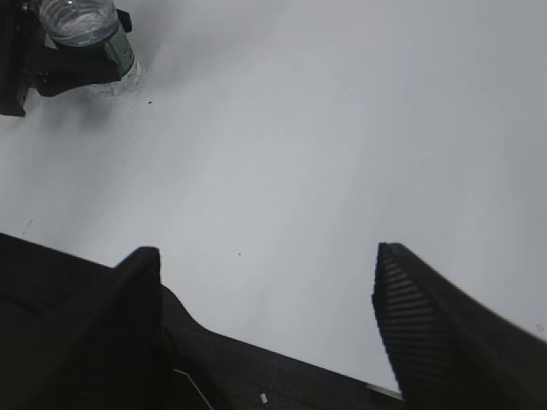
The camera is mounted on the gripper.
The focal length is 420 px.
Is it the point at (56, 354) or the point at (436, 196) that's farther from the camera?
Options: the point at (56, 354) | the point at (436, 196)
the point at (436, 196)

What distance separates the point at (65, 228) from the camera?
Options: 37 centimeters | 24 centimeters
37 centimeters

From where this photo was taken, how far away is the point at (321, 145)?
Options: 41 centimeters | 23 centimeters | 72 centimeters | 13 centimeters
41 centimeters

